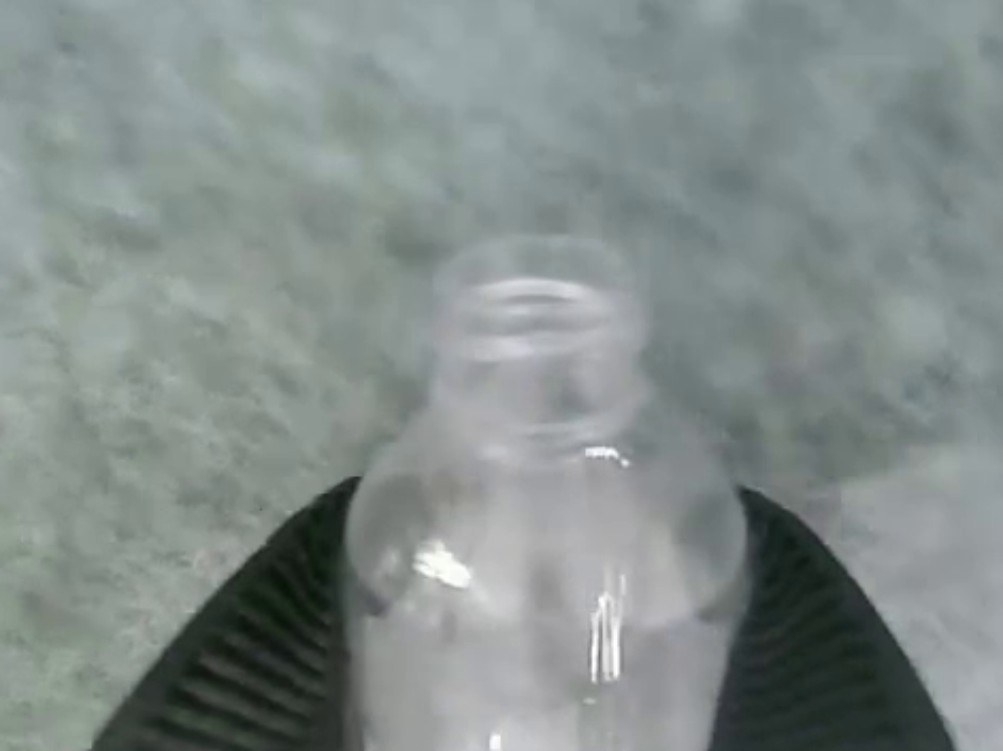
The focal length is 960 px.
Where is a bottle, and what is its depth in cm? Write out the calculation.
Position in the image: (580, 509)
Edge pixels: (346, 543), (746, 543)
Size in the image = 746 - 346 = 400 px
Actual size: about 4.4 cm
Distance from the camera = focal length * actual size / size in the image = 960 * 4.4 / 400 = 10.6 cm
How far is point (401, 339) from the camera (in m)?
0.110
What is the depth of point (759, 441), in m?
0.114
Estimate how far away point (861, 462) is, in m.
0.116
